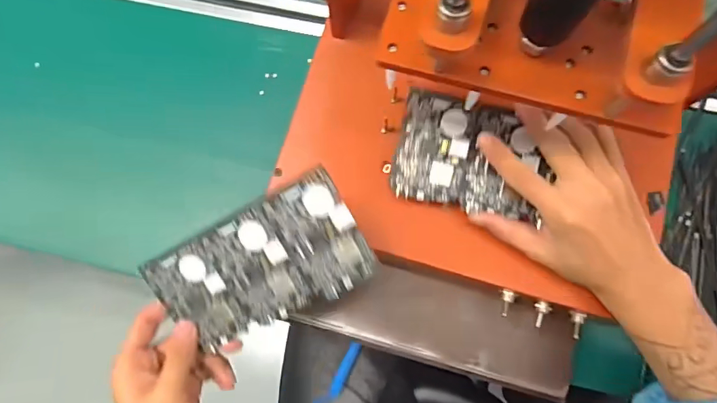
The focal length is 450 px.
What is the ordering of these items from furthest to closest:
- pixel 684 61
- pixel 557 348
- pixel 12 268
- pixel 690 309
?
1. pixel 12 268
2. pixel 557 348
3. pixel 690 309
4. pixel 684 61

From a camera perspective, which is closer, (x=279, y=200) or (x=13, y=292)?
(x=279, y=200)

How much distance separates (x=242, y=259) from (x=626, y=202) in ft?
0.893

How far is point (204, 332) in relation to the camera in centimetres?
34.7

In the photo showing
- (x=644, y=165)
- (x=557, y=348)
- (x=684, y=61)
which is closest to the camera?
(x=684, y=61)

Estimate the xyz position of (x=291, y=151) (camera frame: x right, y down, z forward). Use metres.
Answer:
(-0.058, -0.043, 0.390)

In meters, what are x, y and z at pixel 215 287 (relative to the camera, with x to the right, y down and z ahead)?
(-0.107, 0.064, 0.337)

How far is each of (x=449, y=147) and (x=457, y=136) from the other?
0.010 metres

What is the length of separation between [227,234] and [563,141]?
250mm

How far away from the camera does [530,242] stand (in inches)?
13.07

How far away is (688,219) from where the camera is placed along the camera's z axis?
0.441 metres

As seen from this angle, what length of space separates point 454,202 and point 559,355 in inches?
7.15

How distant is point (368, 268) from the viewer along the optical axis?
0.315 metres

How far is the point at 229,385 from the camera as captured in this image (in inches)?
13.85

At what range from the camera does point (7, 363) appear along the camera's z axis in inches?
49.32

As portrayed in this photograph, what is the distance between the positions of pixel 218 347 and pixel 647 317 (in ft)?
1.029

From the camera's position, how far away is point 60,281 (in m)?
1.269

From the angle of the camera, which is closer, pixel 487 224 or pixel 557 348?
pixel 487 224

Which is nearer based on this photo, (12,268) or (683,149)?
(683,149)

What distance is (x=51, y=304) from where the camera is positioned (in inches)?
49.44

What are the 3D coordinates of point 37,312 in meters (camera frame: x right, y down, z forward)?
(-0.890, 0.309, 1.250)

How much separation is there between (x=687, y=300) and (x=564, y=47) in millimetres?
195

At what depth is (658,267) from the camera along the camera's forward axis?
31.9 cm
